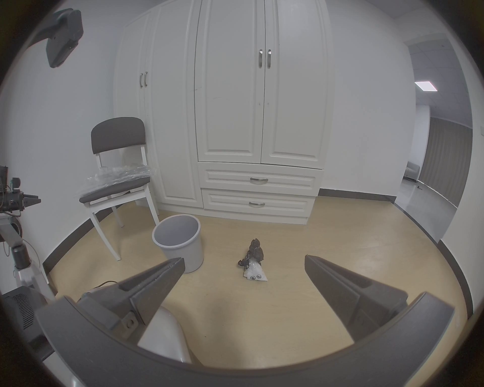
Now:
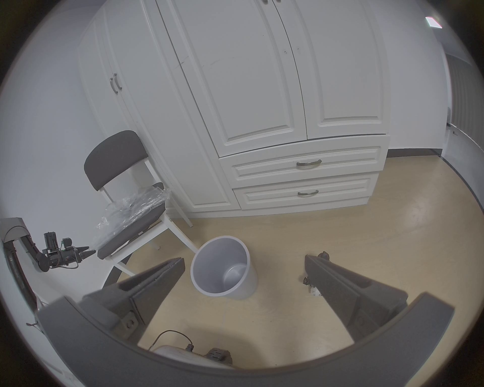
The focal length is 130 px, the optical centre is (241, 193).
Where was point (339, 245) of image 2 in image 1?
[275, 247]
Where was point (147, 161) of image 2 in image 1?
[142, 147]
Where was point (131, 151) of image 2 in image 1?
[134, 134]
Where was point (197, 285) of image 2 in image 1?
[155, 240]
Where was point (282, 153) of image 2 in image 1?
[241, 168]
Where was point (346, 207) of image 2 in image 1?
[288, 224]
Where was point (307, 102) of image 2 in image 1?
[265, 139]
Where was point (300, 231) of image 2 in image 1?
[246, 233]
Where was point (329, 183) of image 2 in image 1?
[273, 199]
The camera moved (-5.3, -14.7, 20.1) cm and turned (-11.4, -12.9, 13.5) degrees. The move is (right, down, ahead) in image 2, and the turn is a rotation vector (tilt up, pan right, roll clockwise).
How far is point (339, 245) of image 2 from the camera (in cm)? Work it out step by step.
Match in image 1: (275, 247)
Lens distortion: too large to triangulate
Depth ≈ 52.4 cm
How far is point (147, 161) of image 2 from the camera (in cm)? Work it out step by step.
Match in image 1: (142, 147)
Lens distortion: too large to triangulate
Depth ≈ 63.1 cm
